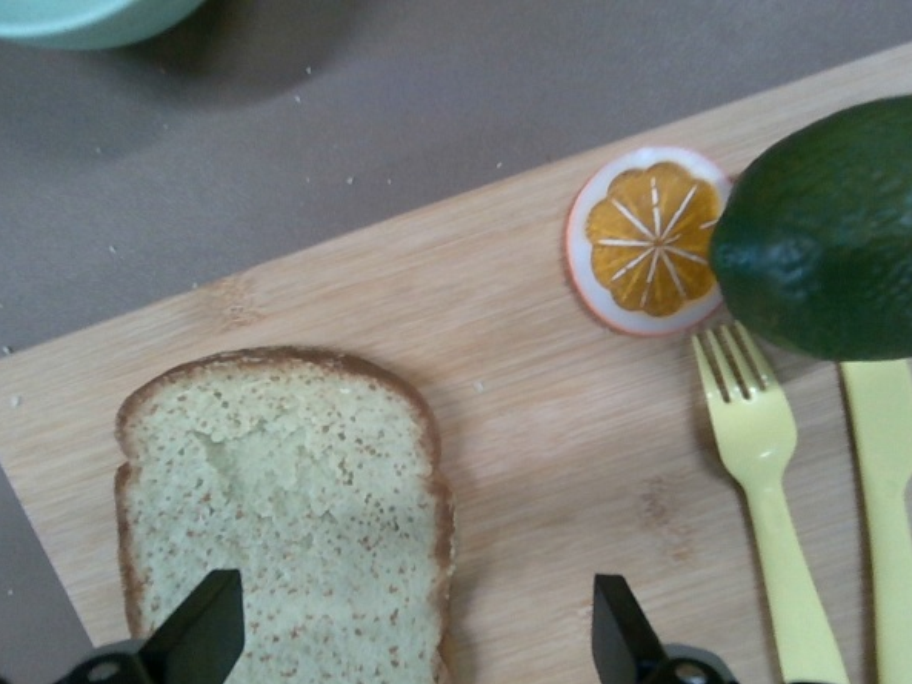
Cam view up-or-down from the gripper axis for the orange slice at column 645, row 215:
up
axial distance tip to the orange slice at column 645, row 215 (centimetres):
3
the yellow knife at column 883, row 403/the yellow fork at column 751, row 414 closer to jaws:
yellow fork
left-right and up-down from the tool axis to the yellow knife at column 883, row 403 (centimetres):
right: 15, then up: 4
